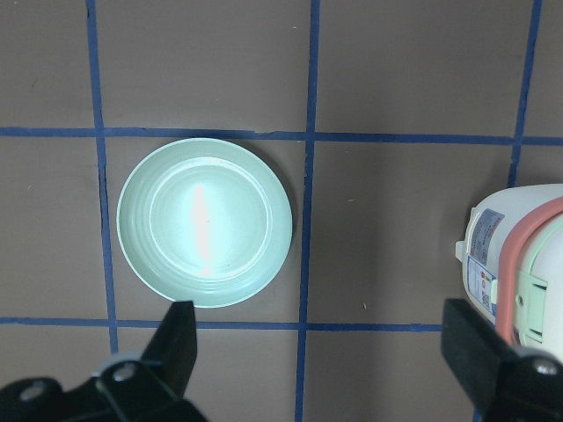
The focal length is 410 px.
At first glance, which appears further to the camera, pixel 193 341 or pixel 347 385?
pixel 347 385

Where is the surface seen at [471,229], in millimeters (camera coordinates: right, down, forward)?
(209, 19, 456)

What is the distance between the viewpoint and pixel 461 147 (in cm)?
47.8

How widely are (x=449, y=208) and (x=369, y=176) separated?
0.346 ft

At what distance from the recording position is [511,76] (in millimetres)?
467

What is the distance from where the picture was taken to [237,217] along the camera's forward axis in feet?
1.580

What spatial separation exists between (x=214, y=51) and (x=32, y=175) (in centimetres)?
25.6

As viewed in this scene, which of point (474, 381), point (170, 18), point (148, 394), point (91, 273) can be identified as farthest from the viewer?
point (91, 273)

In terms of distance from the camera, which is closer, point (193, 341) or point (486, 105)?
point (193, 341)

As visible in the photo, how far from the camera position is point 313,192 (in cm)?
48.2

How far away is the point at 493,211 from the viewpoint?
0.429 meters

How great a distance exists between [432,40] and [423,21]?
23 millimetres

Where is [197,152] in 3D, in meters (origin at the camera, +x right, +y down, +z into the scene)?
(-0.099, -0.069, 0.467)

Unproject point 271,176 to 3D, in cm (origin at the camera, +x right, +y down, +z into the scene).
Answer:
(-1.4, -4.2, 47.1)

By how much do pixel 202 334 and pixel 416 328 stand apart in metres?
0.265

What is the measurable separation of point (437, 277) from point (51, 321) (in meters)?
0.477

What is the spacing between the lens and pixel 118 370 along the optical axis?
0.342 ft

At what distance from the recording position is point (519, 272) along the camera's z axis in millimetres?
336

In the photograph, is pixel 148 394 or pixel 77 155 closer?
pixel 148 394

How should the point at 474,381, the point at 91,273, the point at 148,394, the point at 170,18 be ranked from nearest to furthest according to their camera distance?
the point at 148,394 < the point at 474,381 < the point at 170,18 < the point at 91,273

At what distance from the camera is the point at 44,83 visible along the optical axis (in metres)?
0.460

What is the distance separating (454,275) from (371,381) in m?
0.168

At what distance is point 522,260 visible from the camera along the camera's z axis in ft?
1.098
